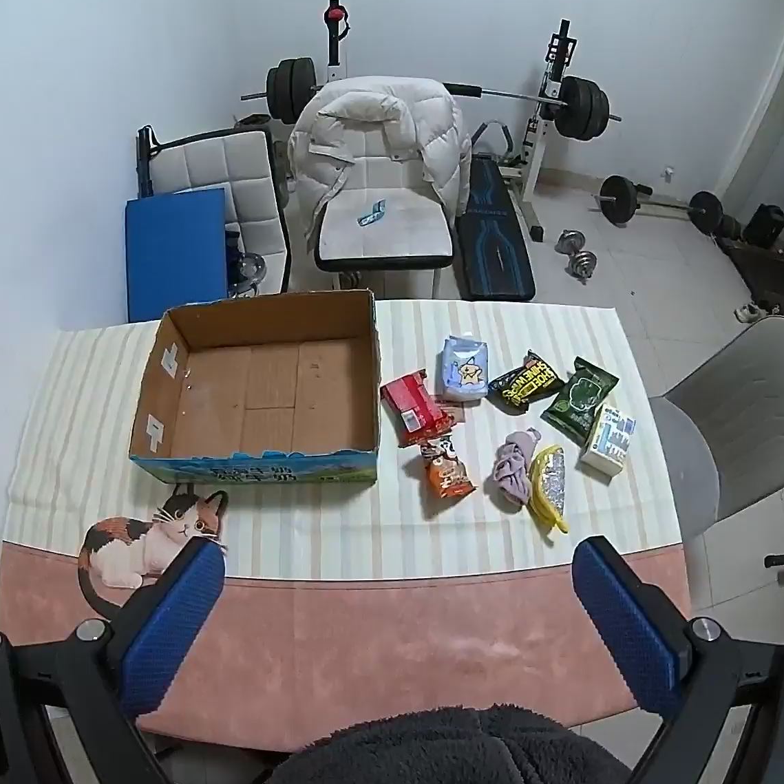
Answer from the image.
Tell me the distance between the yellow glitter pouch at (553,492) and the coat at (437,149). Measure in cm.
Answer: 117.7 centimetres
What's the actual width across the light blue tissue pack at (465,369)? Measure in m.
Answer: 0.076 metres
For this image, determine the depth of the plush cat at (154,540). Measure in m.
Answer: 0.525 metres
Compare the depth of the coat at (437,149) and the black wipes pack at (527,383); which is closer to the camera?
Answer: the black wipes pack
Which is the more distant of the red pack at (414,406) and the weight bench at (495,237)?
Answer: the weight bench
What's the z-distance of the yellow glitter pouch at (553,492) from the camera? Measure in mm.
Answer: 549 millimetres
